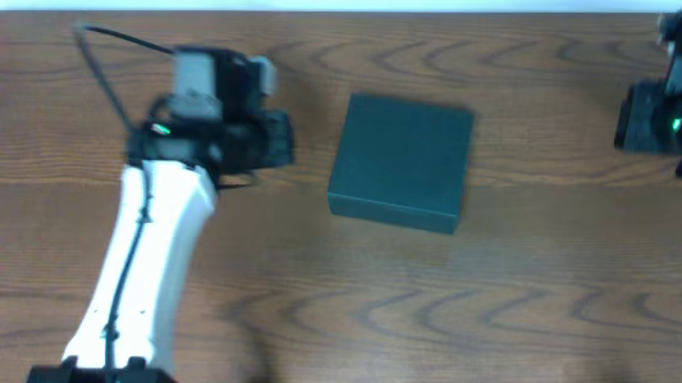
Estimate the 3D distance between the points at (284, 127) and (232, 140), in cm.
12.3
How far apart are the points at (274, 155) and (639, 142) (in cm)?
40.0
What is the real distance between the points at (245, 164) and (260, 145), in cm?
2.9
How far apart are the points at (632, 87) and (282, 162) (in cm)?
38.9
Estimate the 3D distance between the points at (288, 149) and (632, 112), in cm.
37.6
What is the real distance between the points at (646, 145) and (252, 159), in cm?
41.4
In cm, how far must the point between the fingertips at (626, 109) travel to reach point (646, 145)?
10.5
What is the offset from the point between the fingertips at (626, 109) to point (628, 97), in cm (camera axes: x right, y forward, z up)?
-3.4, -9.9, -0.8
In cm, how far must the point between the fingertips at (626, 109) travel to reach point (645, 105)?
10.6
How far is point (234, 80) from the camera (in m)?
0.601
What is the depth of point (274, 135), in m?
0.684
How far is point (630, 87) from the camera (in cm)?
53.9
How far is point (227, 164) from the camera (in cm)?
54.9
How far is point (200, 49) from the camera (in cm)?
55.8
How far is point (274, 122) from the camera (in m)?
0.681
